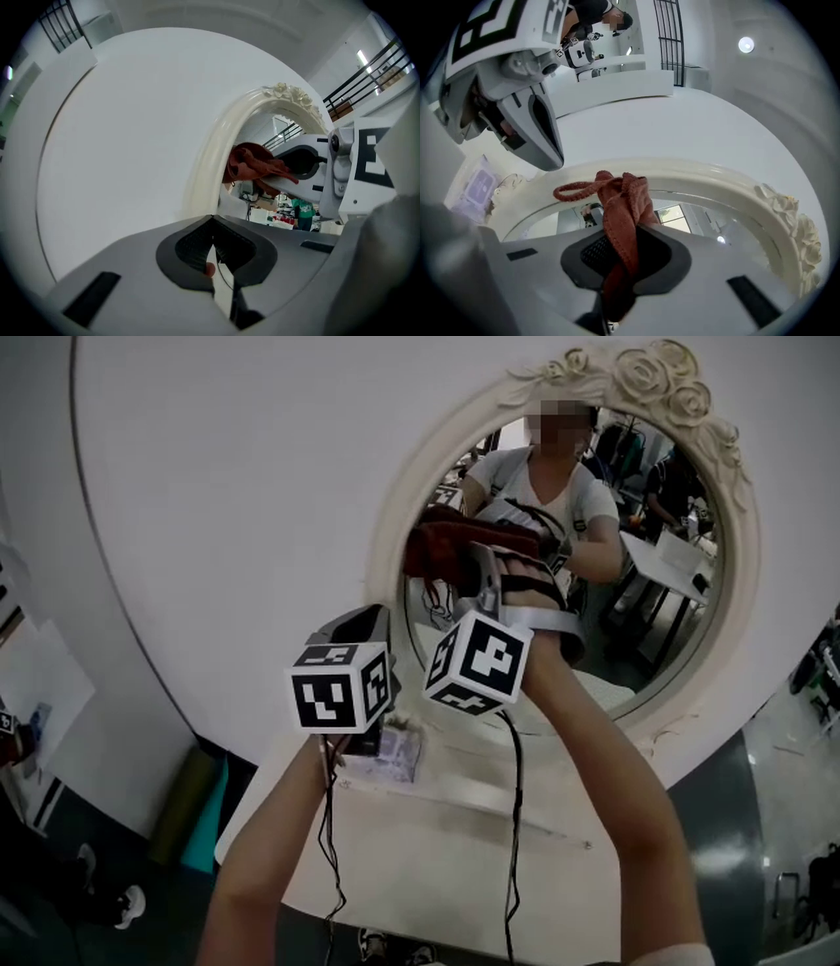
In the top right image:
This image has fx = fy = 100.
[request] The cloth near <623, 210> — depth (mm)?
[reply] 89 mm
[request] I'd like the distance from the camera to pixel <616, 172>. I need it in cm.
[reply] 14.4 cm
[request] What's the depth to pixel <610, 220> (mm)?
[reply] 79 mm
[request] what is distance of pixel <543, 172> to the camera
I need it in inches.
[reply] 6.4 in
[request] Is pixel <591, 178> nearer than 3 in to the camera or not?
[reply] No
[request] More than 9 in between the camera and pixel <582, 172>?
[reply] No
